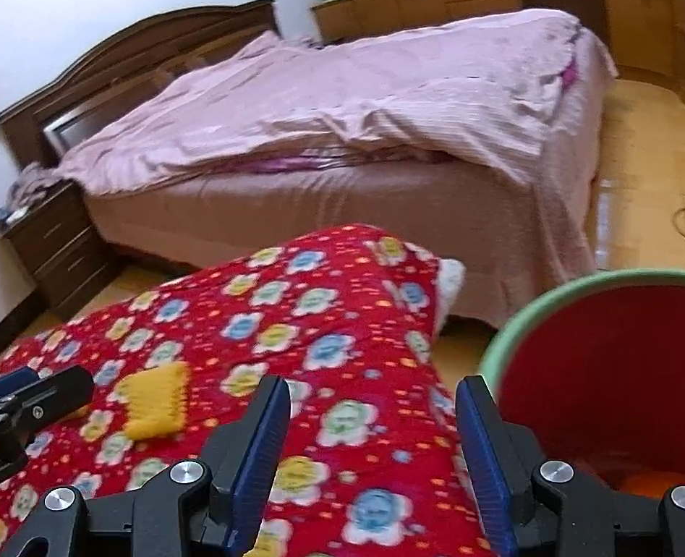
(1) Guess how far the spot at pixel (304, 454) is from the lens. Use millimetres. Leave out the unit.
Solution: 278
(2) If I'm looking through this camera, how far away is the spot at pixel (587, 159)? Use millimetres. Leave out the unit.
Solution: 1113
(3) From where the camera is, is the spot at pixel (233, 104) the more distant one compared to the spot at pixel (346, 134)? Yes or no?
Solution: yes
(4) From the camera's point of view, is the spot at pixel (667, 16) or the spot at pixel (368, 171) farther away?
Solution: spot at pixel (667, 16)
